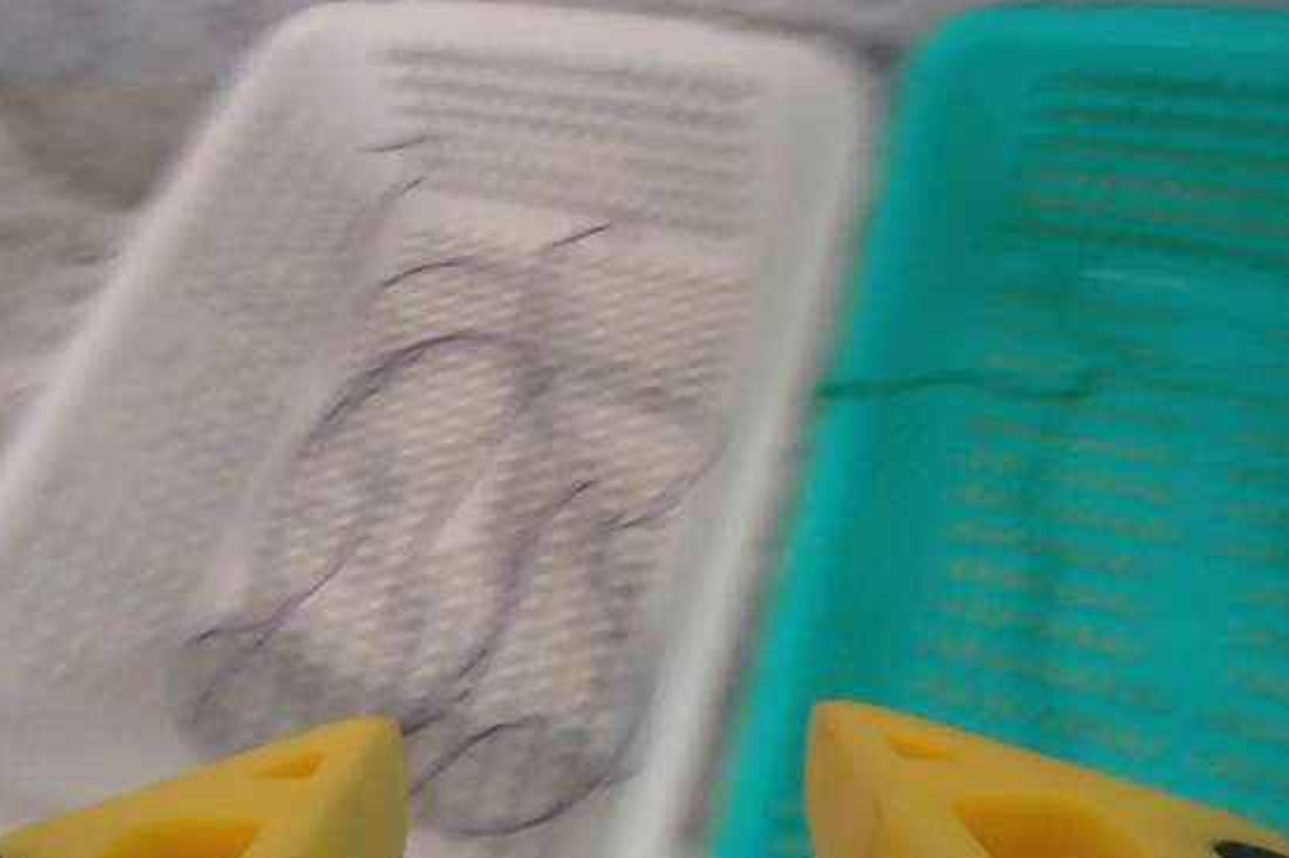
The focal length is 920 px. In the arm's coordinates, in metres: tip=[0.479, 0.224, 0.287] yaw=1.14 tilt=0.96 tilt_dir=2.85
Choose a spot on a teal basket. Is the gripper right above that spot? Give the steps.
Teal basket: pixel (1067, 540)
Going straight down, the gripper lands at: (729, 844)
Error right in the image ~ 0.128 m
Error up in the image ~ 0.103 m
Image right, in the arm's axes = (cos(yaw), sin(yaw)) = (cos(1.14), sin(1.14)) = (0.418, 0.909)
Image up, in the arm's axes = (-sin(yaw), cos(yaw)) = (-0.909, 0.418)
Move = error right * image right + error up * image up = 0.128 * (0.418, 0.909) + 0.103 * (-0.909, 0.418) = (-0.040, 0.159) m
New position = tip + move = (0.479, 0.224) + (-0.040, 0.159) = (0.439, 0.383) m
Distance to move = sqrt((-0.040)**2 + 0.159**2) = 0.164 m
Lined up (within 0.02 m)? 0.164 >= 0.02, so no
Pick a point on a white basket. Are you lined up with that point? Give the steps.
White basket: pixel (608, 200)
Going straight down, the gripper lands at: (729, 844)
Error right in the image ~ -0.036 m
Error up in the image ~ 0.272 m
Image right, in the arm's axes = (cos(yaw), sin(yaw)) = (cos(1.14), sin(1.14)) = (0.418, 0.909)
Image up, in the arm's axes = (-sin(yaw), cos(yaw)) = (-0.909, 0.418)
Move = error right * image right + error up * image up = -0.036 * (0.418, 0.909) + 0.272 * (-0.909, 0.418) = (-0.262, 0.081) m
New position = tip + move = (0.479, 0.224) + (-0.262, 0.081) = (0.217, 0.305) m
Distance to move = sqrt((-0.262)**2 + 0.081**2) = 0.274 m
Lined up (within 0.02 m)? 0.274 >= 0.02, so no
